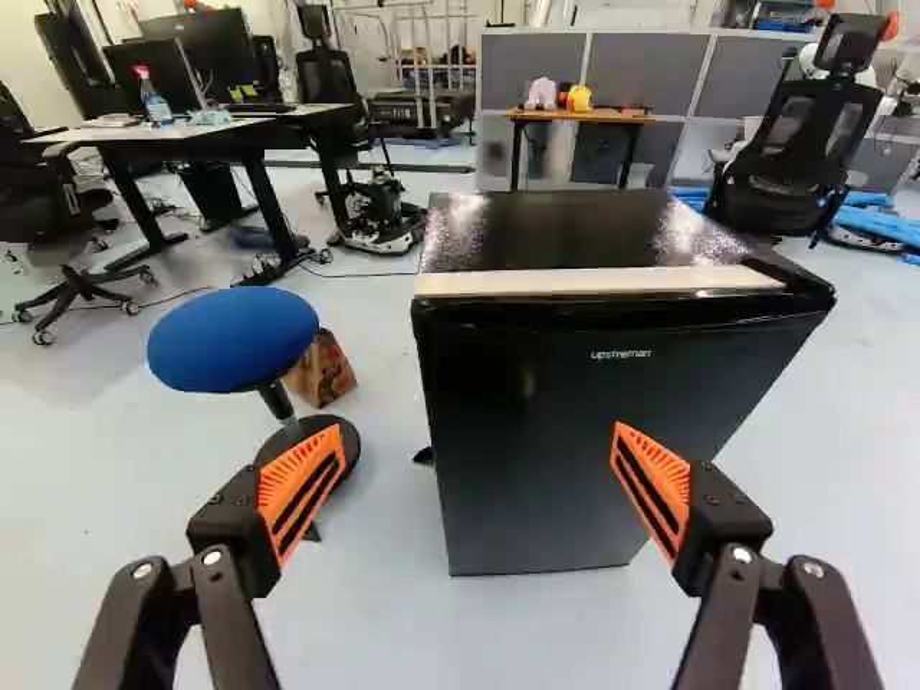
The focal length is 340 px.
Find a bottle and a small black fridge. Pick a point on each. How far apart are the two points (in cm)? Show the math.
Bottle: at (158, 108), depth ≈ 143.4 cm
Small black fridge: at (577, 312), depth ≈ 36.6 cm
Difference in the image plane ≈ 179.1 cm
Depth difference = 143.4 − 36.6 = 106.8 cm
Distance = √(difference in the image plane² + depth difference²) = √(179.1² + 106.8²) = 208.5 cm
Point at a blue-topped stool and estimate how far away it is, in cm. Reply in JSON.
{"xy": [232, 341], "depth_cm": 64.4}
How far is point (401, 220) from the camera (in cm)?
231.4
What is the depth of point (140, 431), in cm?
118.5
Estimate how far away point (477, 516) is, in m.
0.645
